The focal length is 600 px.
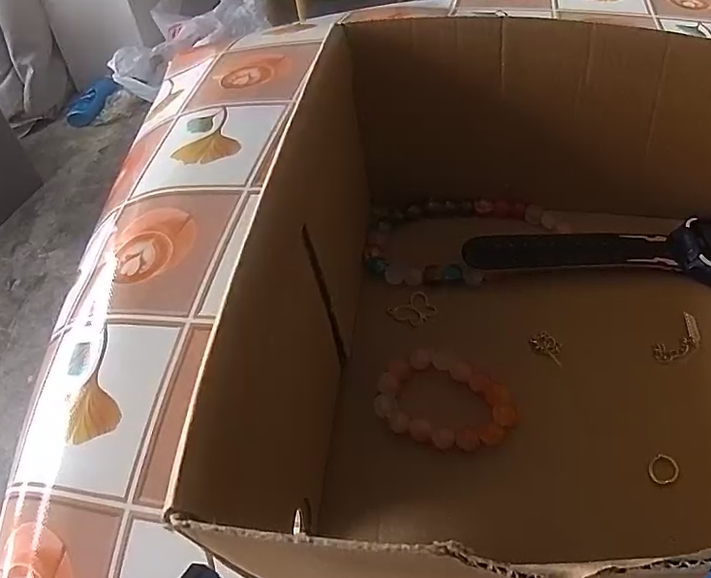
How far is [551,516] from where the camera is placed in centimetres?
20.6

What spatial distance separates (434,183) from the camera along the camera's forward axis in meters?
0.313

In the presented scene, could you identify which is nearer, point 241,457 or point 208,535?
point 208,535

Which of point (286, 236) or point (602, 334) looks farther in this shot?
point (602, 334)

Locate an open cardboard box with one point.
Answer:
(423,575)

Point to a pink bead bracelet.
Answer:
(448, 402)

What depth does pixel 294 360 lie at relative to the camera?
0.654ft

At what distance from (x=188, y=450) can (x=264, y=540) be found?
2.7 centimetres

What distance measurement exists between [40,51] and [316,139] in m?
1.630

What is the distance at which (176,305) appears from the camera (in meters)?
0.312

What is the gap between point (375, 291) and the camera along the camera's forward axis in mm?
291

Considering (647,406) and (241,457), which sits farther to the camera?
(647,406)

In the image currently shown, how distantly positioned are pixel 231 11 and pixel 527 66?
1344 mm

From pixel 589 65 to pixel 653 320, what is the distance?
125 mm

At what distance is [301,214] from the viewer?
0.207m

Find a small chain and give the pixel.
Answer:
(675, 347)

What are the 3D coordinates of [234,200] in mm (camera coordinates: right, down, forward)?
(-75, -56, 360)

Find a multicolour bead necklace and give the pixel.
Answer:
[435, 208]

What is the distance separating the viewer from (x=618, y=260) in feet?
0.890

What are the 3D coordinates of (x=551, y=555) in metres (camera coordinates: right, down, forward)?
(0.072, 0.098, 0.197)

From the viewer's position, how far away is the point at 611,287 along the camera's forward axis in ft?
0.891
